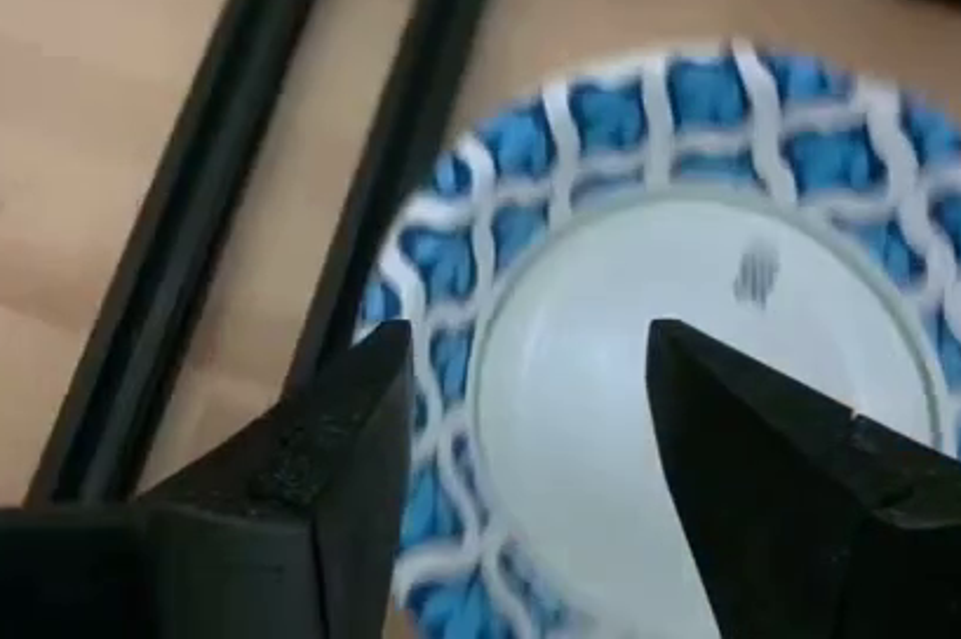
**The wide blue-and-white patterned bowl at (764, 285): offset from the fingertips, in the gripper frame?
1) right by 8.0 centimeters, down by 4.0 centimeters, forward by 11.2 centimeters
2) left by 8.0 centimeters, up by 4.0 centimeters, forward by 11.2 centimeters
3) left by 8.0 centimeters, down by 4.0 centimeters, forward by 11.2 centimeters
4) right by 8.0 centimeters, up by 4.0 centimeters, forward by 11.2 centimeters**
1

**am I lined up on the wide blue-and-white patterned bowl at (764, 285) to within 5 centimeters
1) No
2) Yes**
1

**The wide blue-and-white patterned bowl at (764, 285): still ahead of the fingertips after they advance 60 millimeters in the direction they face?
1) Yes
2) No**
1

